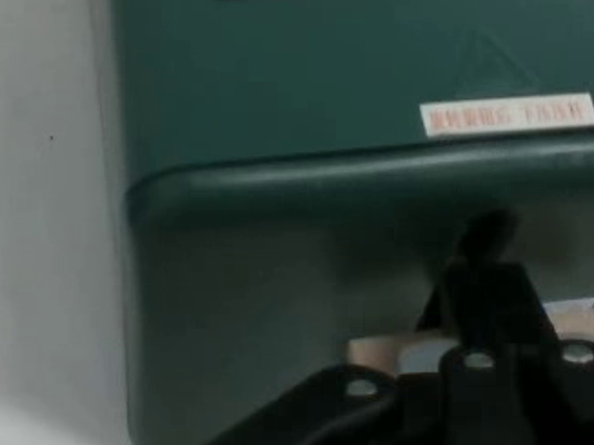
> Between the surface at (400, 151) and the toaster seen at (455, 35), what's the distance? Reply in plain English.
I'd say 26mm.
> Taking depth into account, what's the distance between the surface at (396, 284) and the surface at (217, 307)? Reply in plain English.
Around 35mm, point to point.
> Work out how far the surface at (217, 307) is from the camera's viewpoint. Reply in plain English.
Its depth is about 209mm.
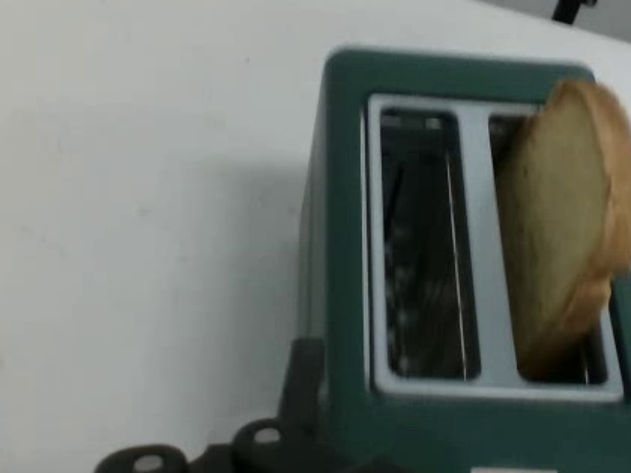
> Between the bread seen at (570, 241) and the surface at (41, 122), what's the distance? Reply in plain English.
I'd say 362mm.
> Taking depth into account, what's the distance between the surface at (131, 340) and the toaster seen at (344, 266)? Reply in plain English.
Around 190mm, point to point.
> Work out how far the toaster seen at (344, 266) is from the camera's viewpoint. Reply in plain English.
Its depth is about 355mm.
